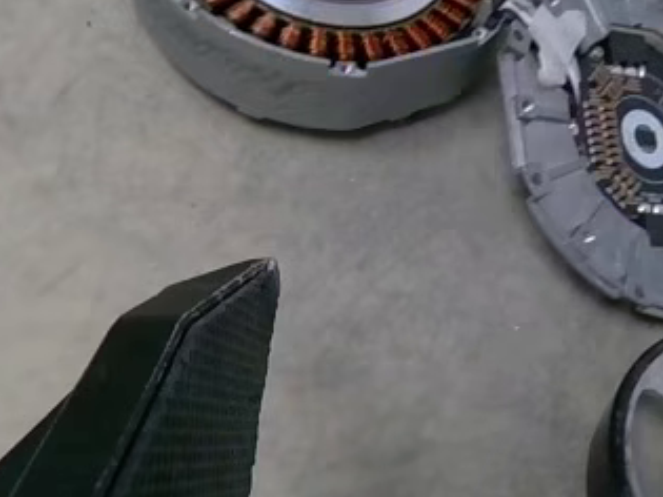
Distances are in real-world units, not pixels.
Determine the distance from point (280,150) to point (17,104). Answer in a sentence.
The Euclidean distance from point (280,150) to point (17,104) measures 5.2 cm.
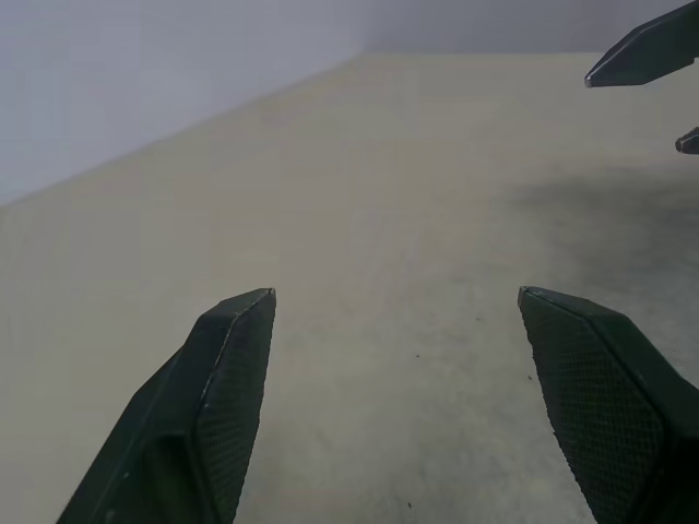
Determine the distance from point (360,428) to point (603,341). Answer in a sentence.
The Euclidean distance from point (360,428) to point (603,341) measures 12.5 cm.
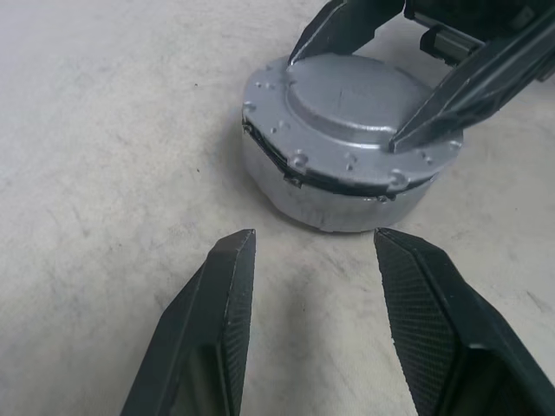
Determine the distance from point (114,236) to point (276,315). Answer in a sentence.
The Euclidean distance from point (114,236) to point (276,315) measures 6.5 cm.
